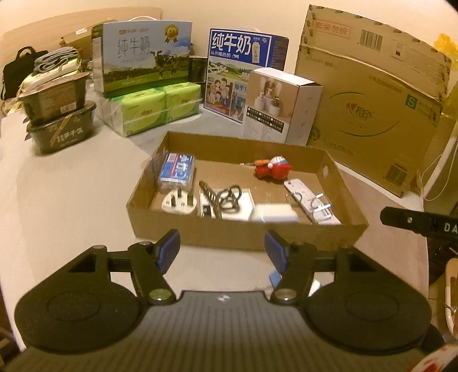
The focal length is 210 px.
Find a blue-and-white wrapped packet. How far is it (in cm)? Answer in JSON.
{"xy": [177, 172], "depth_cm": 35.3}
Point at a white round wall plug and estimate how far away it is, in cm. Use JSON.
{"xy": [179, 202], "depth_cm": 31.4}
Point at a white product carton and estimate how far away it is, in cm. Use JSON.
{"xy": [282, 106], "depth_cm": 42.2}
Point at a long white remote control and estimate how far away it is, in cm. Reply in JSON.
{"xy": [309, 200], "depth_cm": 35.7}
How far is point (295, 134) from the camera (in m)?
0.467
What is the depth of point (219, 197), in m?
0.343
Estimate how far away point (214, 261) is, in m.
0.267
